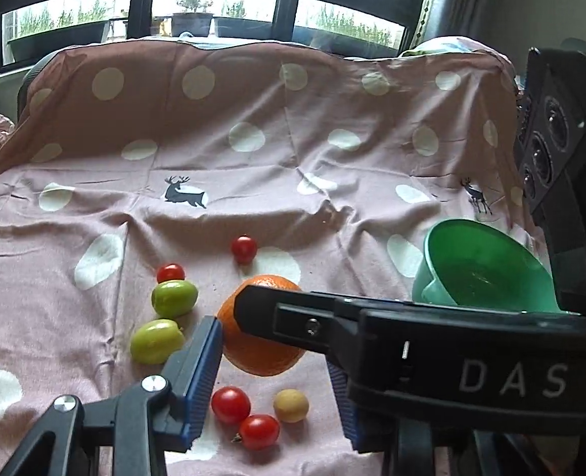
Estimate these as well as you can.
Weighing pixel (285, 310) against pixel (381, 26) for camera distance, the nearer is pixel (285, 310).
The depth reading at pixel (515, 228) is 57 cm.
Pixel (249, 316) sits 10 cm from the camera.
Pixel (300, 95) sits 59 cm from the camera.
